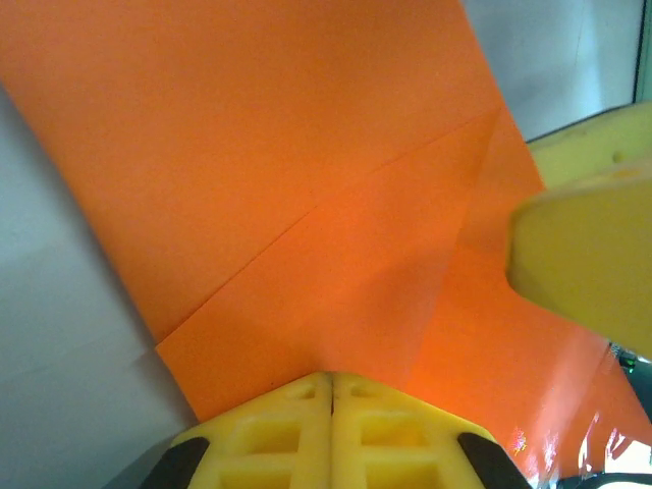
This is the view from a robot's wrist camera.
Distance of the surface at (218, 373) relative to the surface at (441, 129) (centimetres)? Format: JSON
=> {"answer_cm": 8.6}
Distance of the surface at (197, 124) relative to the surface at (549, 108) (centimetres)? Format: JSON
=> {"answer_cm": 16.6}
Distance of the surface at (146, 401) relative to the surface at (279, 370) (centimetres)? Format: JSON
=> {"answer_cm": 2.7}
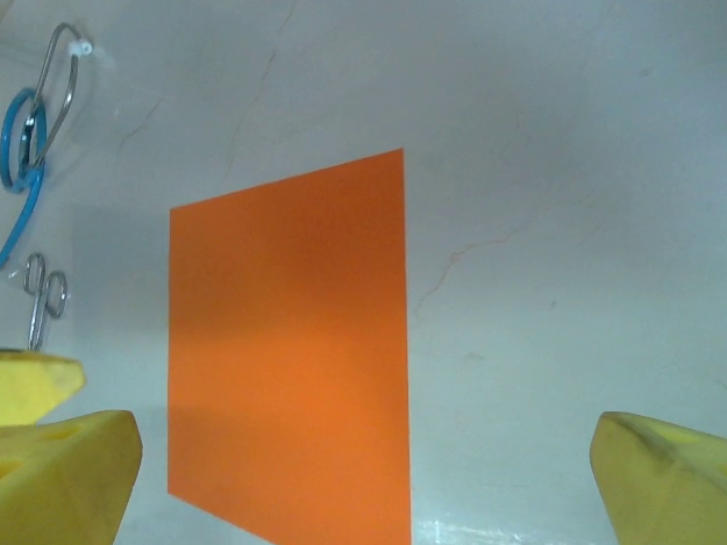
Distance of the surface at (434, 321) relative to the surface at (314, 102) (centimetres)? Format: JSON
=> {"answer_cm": 13.1}
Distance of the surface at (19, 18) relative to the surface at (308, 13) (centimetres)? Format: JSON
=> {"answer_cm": 55.0}
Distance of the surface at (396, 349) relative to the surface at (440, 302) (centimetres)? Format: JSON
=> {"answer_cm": 3.0}
